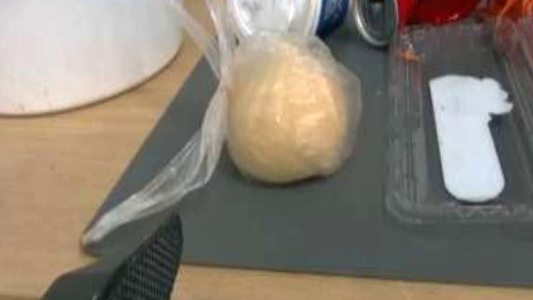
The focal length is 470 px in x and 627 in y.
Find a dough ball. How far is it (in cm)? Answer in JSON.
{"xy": [292, 97], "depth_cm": 26.8}
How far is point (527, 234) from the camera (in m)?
0.246
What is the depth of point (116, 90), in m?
0.370
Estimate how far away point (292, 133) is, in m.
0.267
